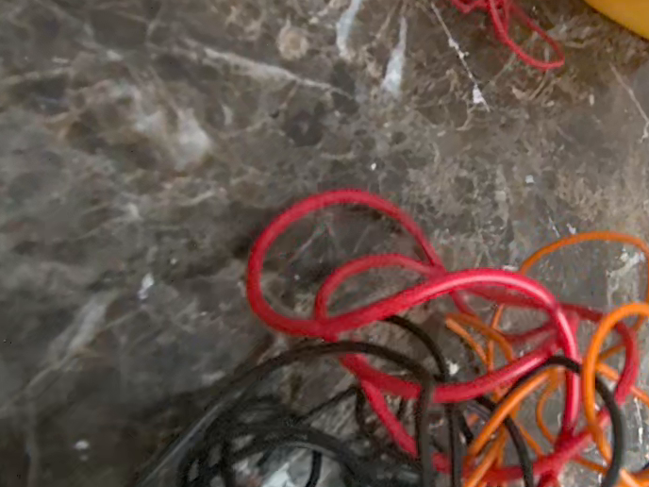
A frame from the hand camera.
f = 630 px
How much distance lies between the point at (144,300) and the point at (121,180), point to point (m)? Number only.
0.020
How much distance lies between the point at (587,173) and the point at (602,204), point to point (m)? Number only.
0.014
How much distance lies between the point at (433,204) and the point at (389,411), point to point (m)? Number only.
0.054
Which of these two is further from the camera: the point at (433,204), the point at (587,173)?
point at (587,173)
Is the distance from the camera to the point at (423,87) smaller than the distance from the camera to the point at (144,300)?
no
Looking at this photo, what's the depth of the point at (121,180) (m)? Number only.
0.123
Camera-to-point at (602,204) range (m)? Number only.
0.226
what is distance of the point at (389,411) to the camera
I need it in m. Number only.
0.144
